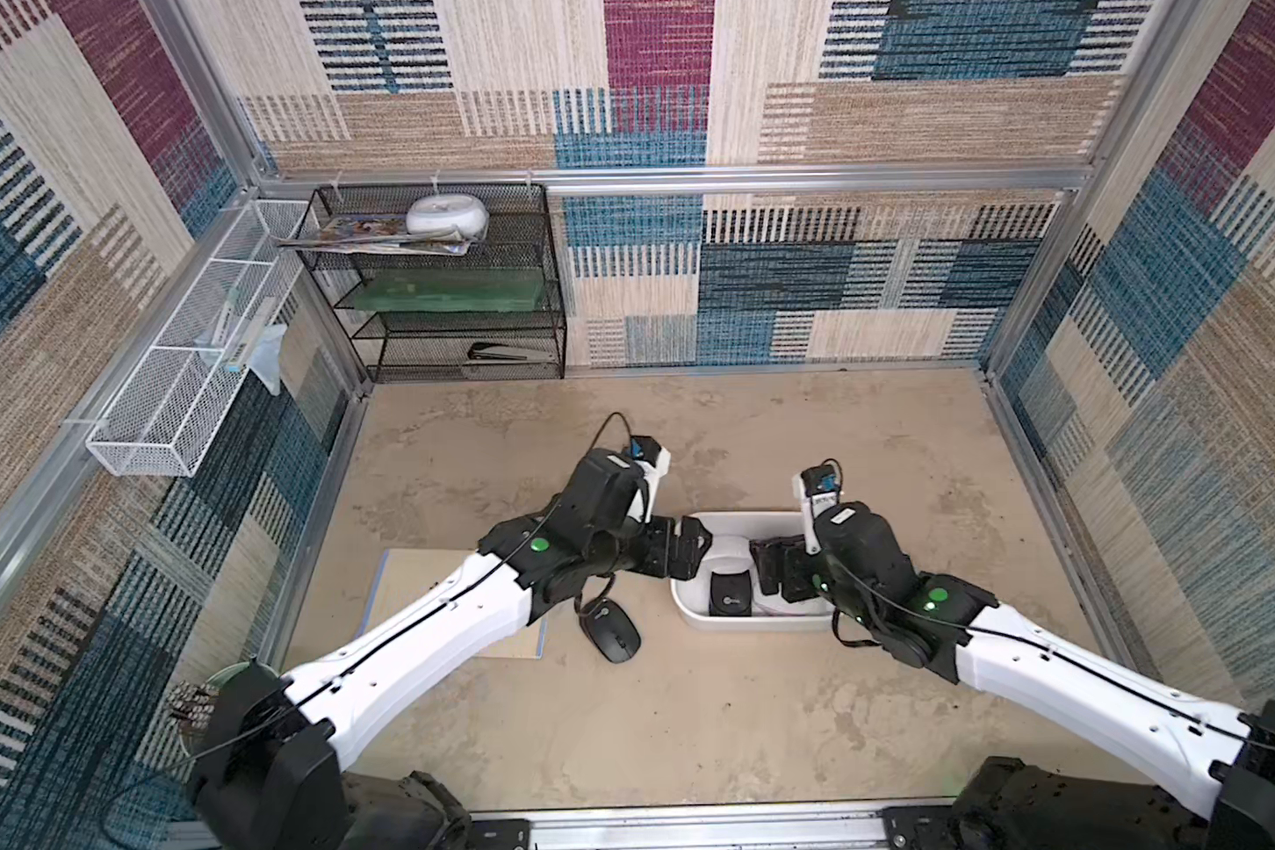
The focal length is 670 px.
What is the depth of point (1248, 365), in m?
0.737
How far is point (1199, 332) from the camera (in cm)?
80.3
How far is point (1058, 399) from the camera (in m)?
1.087
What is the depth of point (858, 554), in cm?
61.0
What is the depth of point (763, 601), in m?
0.933
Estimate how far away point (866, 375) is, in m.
1.222
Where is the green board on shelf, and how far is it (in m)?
(446, 291), 0.986 m
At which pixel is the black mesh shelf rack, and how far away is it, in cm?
(451, 280), 110.0 cm
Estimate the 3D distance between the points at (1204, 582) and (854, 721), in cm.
45.3
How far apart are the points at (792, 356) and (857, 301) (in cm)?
15.7
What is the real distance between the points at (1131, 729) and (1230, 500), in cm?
47.0
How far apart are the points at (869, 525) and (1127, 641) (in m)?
0.623
